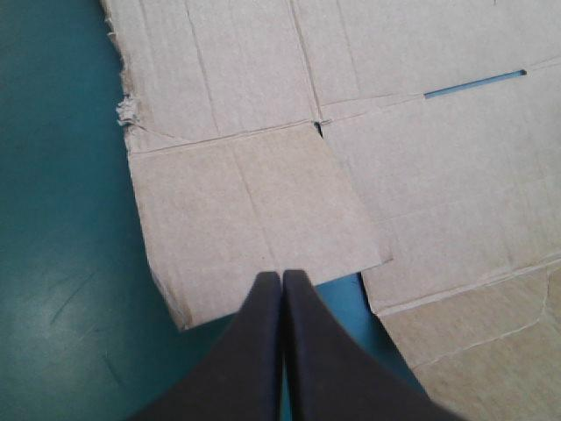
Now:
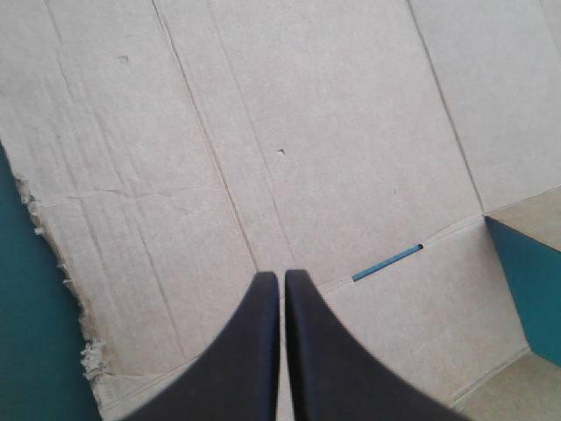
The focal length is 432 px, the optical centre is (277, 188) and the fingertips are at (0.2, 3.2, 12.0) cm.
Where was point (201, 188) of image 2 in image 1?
out of view
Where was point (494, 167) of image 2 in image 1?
out of view
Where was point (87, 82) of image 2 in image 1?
out of view
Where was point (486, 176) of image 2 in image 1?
out of view
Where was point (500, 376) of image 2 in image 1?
out of view
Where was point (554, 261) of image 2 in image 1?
out of view
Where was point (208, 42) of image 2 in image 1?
out of view
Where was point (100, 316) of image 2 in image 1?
[138, 72]
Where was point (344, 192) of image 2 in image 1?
out of view
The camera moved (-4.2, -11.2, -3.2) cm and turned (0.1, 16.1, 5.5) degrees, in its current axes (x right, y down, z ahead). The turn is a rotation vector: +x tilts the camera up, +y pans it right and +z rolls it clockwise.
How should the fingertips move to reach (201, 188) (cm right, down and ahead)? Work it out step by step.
Match in image 1: out of view, so can't triangulate
Estimated depth ≈ 24.8 cm
Right of the camera = (x − centre x) × depth / focal length = (201 − 277) × 24.8 / 432 = -4.4 cm
Down from the camera = (y − centre y) × depth / focal length = (188 − 188) × 24.8 / 432 = 0.0 cm
From the fingertips = (right, down, depth) − fingertips = (-4.4, 0.0, 24.8) − (0.2, 3.2, 12.0) = (-4.6, -3.2, 12.8) cm
Between the fingers? no
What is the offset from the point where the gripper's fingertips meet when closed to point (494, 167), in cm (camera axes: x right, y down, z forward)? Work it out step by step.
Match in image 1: out of view, so can't triangulate
Estimated depth ≈ 32.8 cm
Right of the camera ≈ 16.3 cm
Down from the camera ≈ -1.6 cm
From the fingertips = (right, down, depth) − fingertips = (16.3, -1.6, 32.8) − (0.2, 3.2, 12.0) = (16.1, -4.8, 20.8) cm
Between the fingers? no
